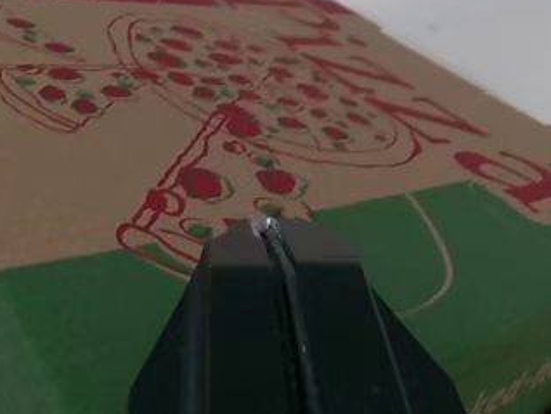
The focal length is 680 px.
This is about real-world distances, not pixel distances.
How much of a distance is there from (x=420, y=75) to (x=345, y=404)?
213 mm

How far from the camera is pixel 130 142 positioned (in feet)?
0.477

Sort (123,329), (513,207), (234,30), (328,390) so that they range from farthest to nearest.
(234,30)
(513,207)
(123,329)
(328,390)

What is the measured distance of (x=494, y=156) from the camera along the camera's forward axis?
8.02 inches

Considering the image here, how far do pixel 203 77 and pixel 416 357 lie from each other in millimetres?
136

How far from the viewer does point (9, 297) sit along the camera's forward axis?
9.7 centimetres

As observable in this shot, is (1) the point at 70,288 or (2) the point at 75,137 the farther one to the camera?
(2) the point at 75,137

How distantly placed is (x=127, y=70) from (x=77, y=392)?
4.40 inches

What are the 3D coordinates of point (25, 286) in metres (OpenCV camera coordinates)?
(-0.038, 0.012, 0.100)

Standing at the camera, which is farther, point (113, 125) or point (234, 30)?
point (234, 30)

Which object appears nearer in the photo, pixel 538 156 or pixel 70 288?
pixel 70 288

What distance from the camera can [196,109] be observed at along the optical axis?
171 millimetres

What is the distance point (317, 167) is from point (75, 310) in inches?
3.11

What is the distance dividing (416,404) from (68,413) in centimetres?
4.4

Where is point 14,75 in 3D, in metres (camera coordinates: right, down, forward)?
(-0.063, -0.032, 0.156)

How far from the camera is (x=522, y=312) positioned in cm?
14.2

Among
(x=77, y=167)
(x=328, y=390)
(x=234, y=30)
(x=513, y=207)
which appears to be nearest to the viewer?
(x=328, y=390)

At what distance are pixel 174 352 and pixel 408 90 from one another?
7.21 inches

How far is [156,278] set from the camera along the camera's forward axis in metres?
0.110

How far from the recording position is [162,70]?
187mm

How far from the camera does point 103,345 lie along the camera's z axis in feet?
0.311

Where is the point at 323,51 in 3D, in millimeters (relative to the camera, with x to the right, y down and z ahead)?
(17, -57, 248)

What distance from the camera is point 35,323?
0.310ft
